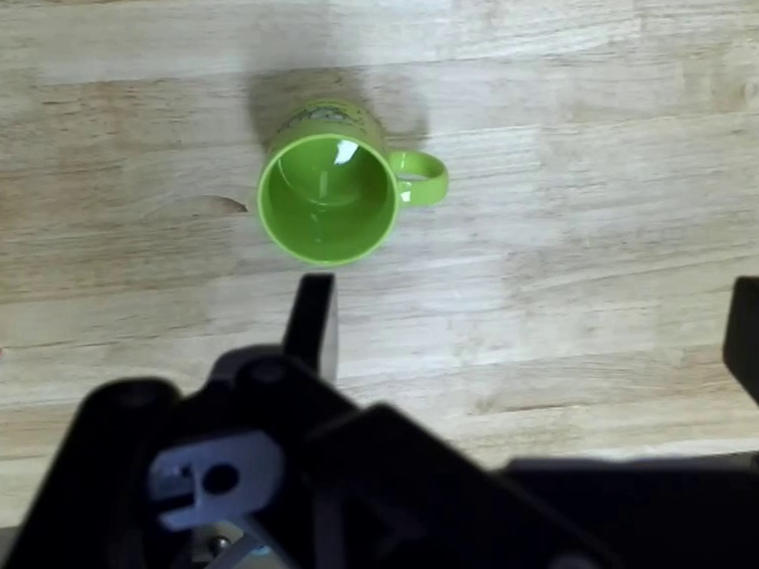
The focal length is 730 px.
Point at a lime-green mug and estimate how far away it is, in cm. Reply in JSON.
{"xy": [336, 182], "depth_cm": 52.8}
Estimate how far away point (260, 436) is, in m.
0.110
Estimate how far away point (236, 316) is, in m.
0.570
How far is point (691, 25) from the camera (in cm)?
51.4
